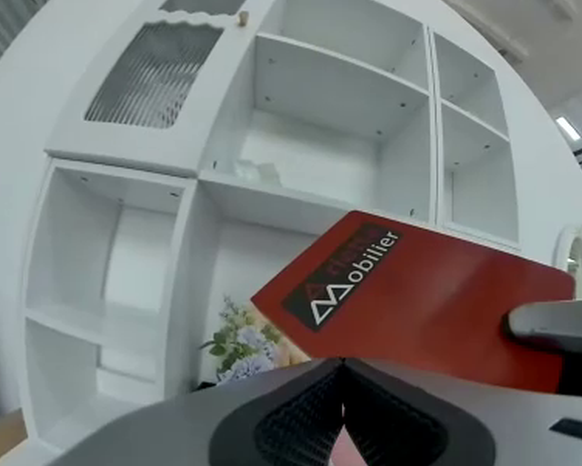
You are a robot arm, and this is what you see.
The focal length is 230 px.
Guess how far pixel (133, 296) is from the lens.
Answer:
Approximately 497 mm.
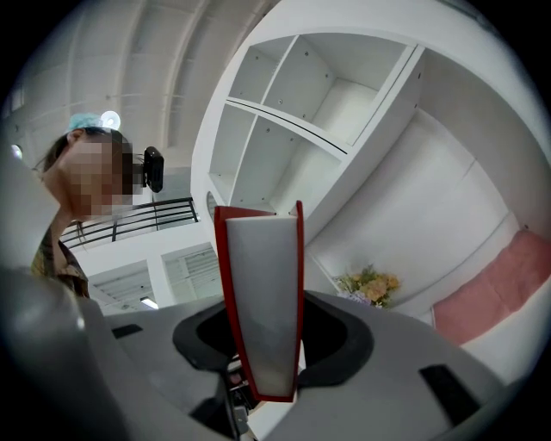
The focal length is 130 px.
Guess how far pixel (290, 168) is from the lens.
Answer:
Approximately 554 mm.
